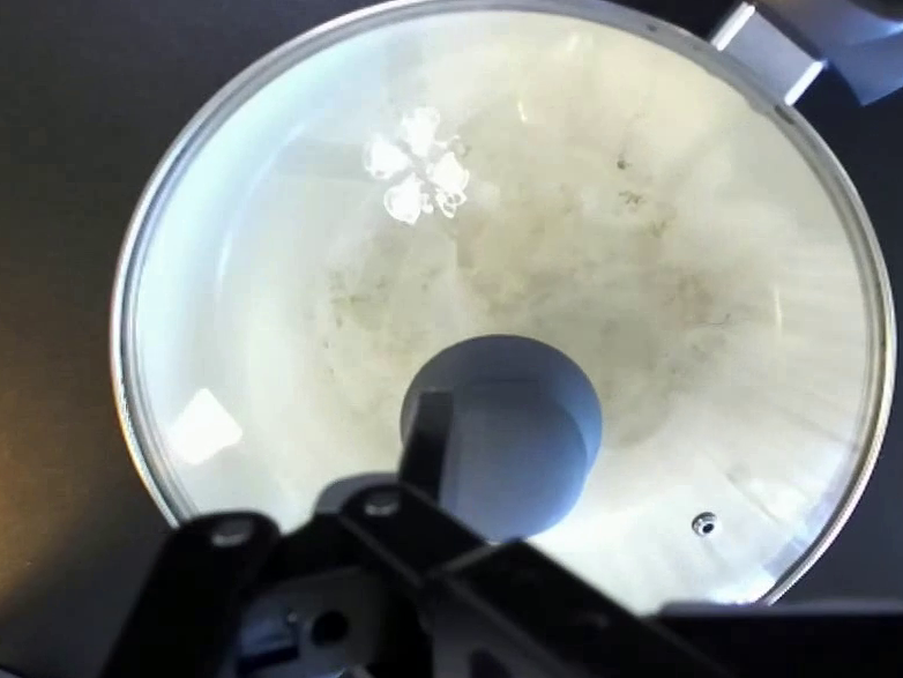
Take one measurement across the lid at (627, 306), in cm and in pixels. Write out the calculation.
Physical size ≈ 25.3 cm
Opposite edges: (137, 211), (892, 358)
Size in the image = √((892 - 137)² + (358 - 211)²) = 769 px
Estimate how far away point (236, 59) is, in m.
0.32
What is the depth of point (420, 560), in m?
0.10
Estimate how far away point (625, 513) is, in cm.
39.7
